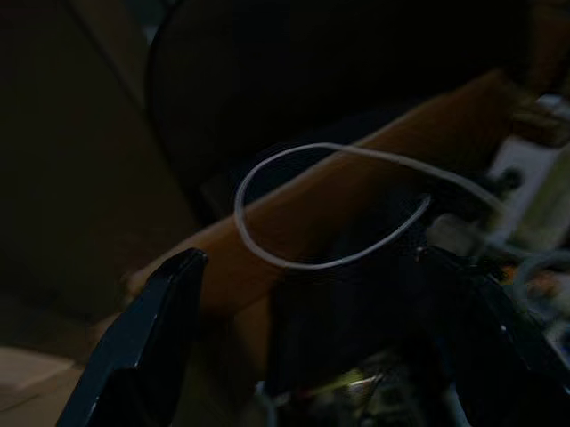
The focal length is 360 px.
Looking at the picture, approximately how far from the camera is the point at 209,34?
15.28 inches

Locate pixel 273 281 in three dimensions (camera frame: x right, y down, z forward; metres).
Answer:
(-0.020, 0.099, 0.520)

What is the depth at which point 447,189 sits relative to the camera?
17.61 inches

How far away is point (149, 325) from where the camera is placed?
73 mm

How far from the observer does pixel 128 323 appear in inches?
2.92

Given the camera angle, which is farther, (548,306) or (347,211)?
(347,211)

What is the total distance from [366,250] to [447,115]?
0.640 feet

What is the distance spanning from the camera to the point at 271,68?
1.363ft

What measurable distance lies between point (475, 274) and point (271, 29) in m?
0.38

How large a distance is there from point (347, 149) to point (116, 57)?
14.95 inches

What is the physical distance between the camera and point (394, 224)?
1.236ft

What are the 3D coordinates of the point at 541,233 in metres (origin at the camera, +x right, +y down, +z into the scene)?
(0.283, 0.024, 0.403)

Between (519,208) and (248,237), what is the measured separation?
1.022ft

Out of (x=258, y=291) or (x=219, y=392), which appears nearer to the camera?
(x=219, y=392)

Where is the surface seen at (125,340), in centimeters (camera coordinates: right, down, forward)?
(-3.1, 2.5, 7.0)

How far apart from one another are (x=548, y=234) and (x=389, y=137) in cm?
20.3

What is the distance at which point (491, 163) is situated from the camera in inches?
17.46

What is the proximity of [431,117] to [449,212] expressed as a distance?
0.375ft

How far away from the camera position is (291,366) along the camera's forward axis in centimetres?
43.5

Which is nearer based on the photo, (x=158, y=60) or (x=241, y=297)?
(x=158, y=60)

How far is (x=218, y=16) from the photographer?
38.1 centimetres
